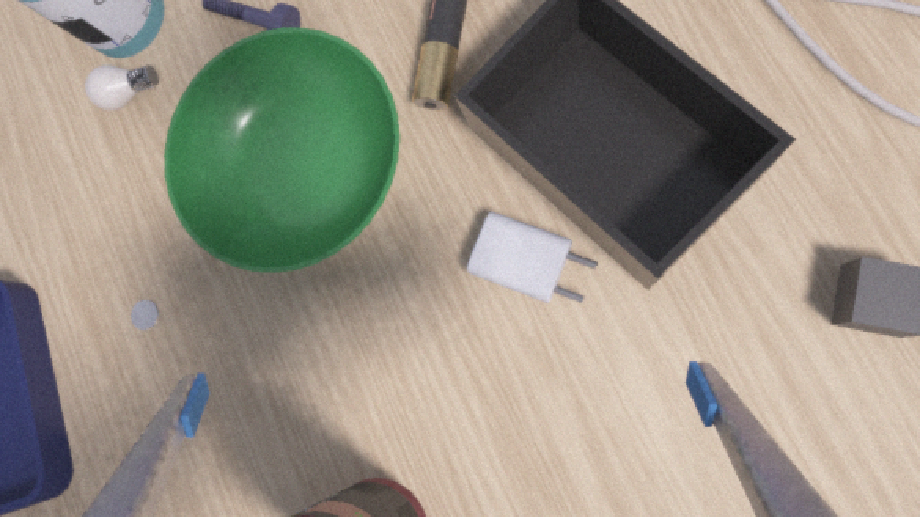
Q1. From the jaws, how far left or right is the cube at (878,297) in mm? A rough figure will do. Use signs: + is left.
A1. -199

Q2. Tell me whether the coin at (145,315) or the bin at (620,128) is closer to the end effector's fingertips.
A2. bin

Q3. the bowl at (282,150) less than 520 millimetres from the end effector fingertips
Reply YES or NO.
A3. YES.

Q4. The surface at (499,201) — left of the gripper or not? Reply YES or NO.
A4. NO.

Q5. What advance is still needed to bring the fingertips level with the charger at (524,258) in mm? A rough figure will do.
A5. 200

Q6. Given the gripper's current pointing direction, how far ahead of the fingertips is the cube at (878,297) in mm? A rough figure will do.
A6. 149

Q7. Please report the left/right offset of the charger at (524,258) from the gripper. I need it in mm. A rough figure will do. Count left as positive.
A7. -47

